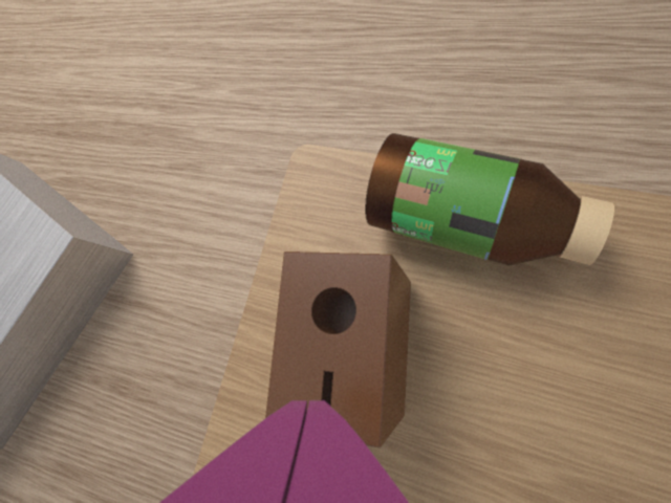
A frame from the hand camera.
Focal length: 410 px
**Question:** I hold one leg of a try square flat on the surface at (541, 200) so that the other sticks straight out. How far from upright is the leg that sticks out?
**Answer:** 31°.

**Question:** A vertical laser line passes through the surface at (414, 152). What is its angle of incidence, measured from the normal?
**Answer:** 22°.

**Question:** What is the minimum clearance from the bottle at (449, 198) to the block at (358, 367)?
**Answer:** 20 mm.

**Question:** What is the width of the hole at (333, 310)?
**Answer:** 19 mm.

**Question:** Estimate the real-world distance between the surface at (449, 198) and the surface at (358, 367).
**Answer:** 87 mm.

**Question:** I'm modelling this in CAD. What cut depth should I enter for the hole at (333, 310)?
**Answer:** 24 mm.

